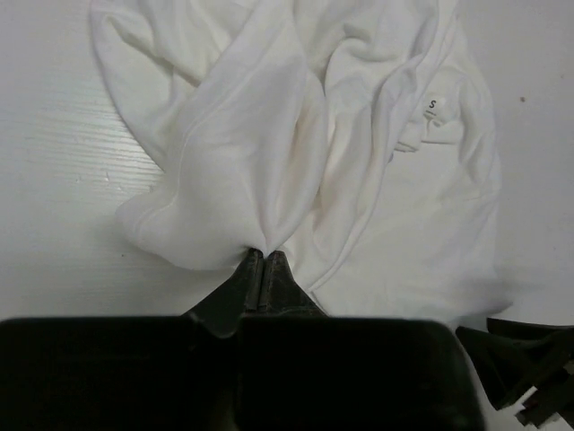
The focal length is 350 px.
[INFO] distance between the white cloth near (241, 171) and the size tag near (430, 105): 221 millimetres
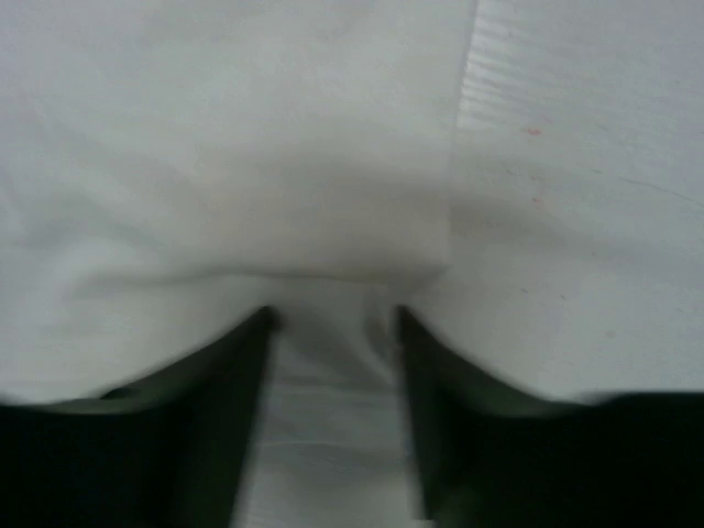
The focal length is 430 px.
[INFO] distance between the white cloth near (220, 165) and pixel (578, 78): 109 millimetres
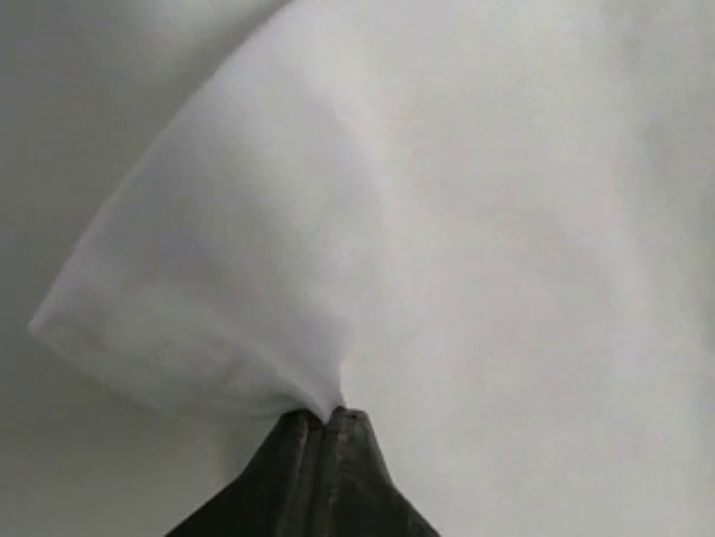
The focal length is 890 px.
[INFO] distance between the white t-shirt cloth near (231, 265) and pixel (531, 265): 58 millimetres
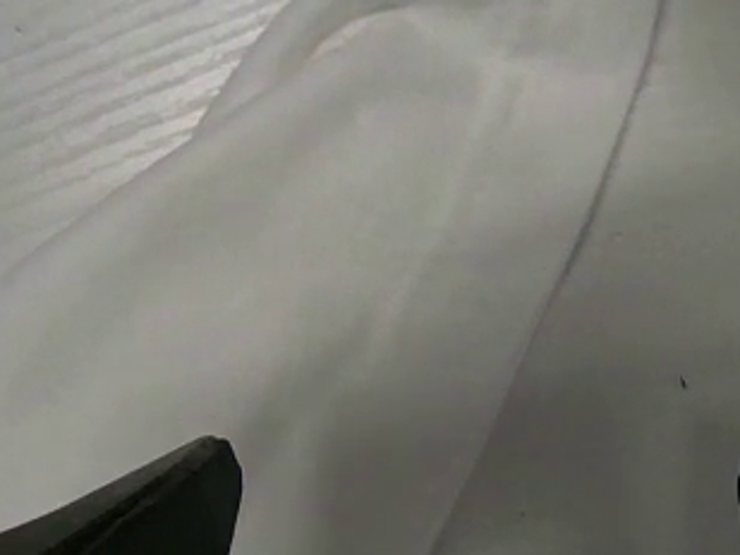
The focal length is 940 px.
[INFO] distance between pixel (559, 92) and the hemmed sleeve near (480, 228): 29 millimetres
